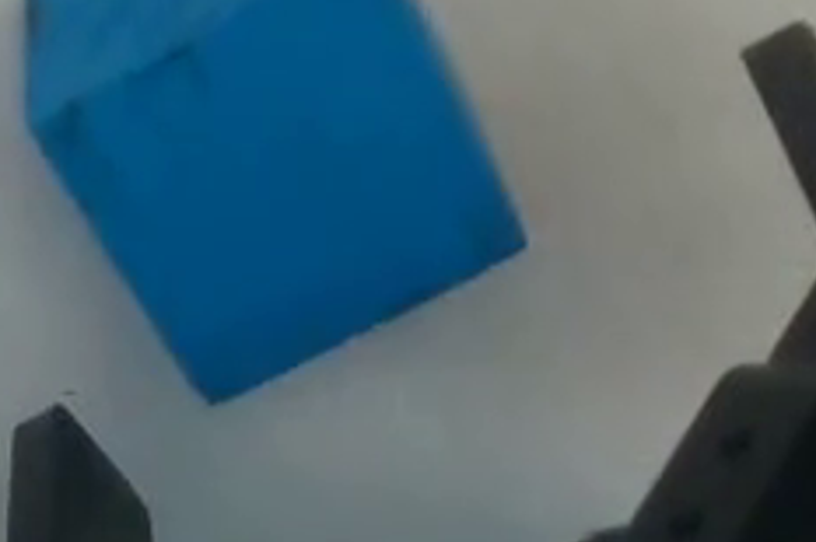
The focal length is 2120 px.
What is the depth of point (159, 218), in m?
0.274
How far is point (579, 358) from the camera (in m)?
0.347
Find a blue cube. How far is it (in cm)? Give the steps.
Pixel: (264, 106)
Edge pixels: (79, 202), (428, 24)
Apparent size = sqrt((428 - 79)^2 + (202 - 24)^2) = 392 px
True size ≈ 4.9 cm
Depth = focal length * true size / apparent size = 2120 * 4.9 / 392 = 26.5 cm
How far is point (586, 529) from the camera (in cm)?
36.7
